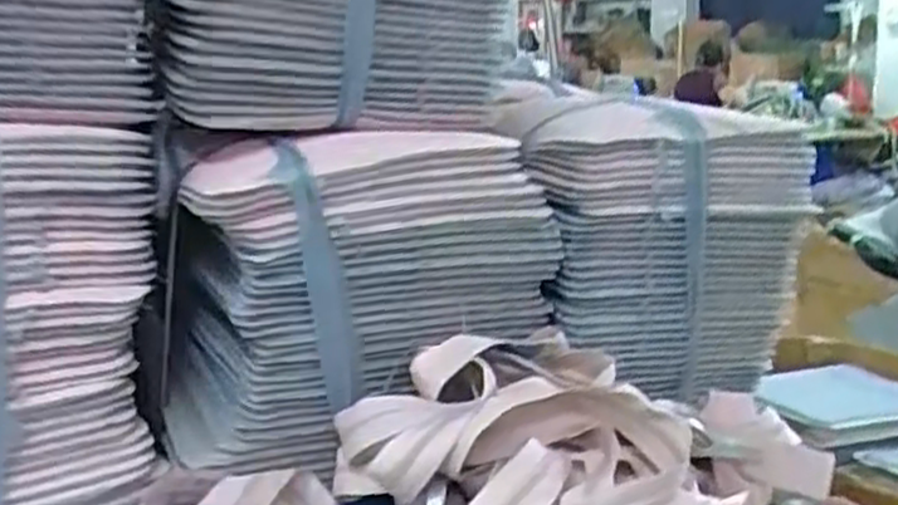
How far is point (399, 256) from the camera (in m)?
0.76
